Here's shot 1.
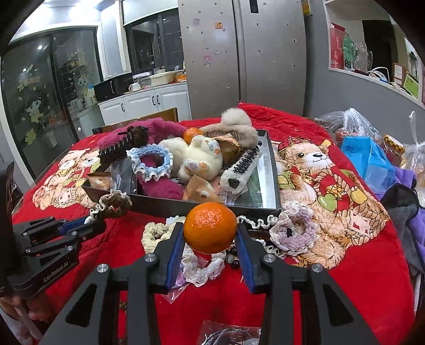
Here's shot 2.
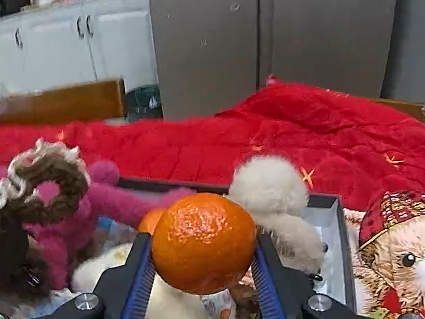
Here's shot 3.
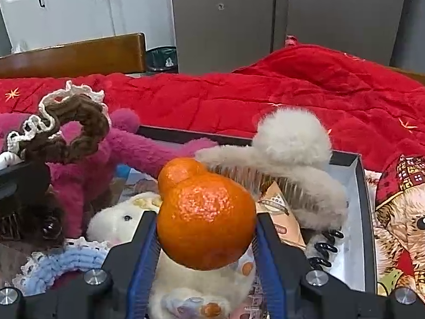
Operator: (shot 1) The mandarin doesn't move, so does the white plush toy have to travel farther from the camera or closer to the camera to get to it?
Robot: Closer.
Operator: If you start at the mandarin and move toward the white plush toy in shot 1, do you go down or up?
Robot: Up.
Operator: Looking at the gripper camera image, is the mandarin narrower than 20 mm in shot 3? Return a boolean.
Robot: False
